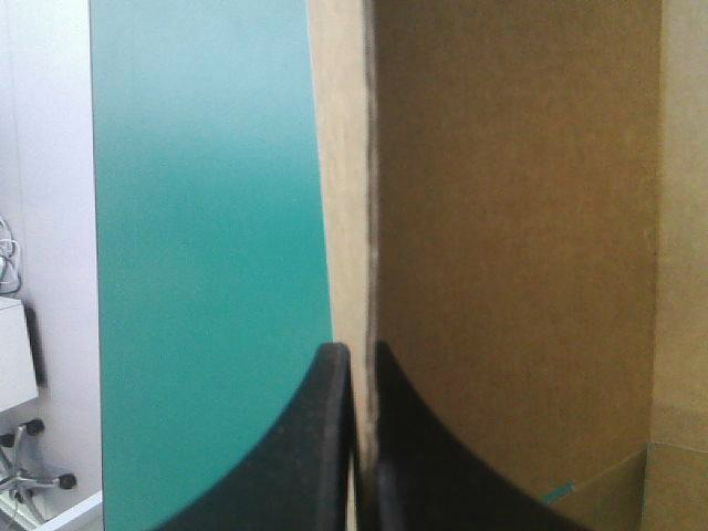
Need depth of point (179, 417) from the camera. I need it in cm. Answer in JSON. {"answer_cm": 52.4}
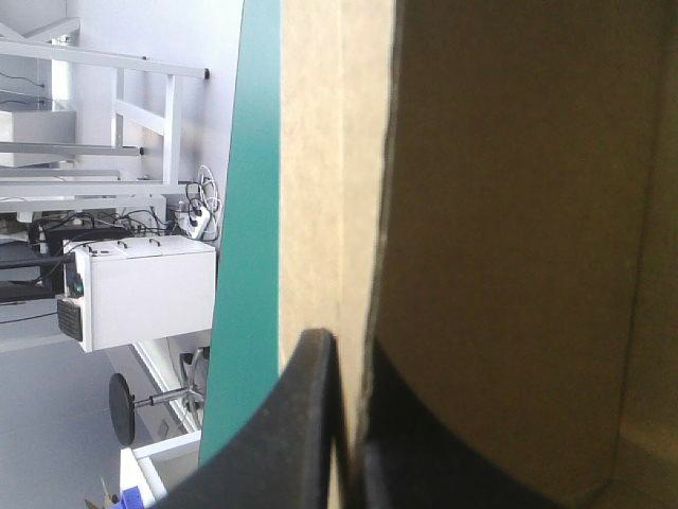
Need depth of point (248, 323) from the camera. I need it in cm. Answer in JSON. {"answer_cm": 56.3}
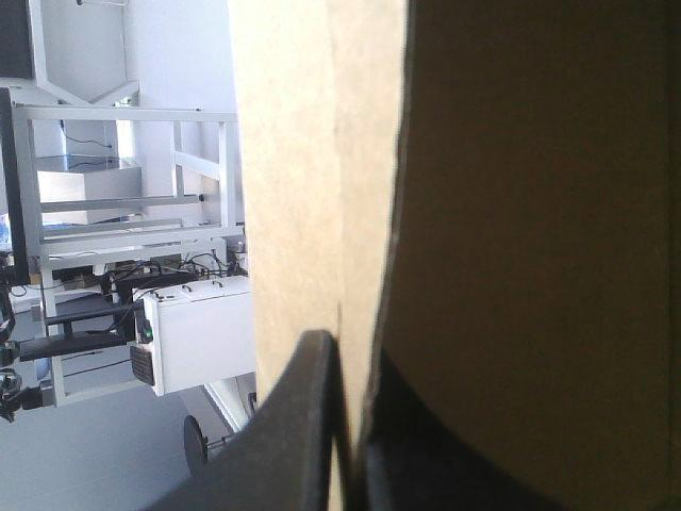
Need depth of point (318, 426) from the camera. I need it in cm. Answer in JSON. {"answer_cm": 7.9}
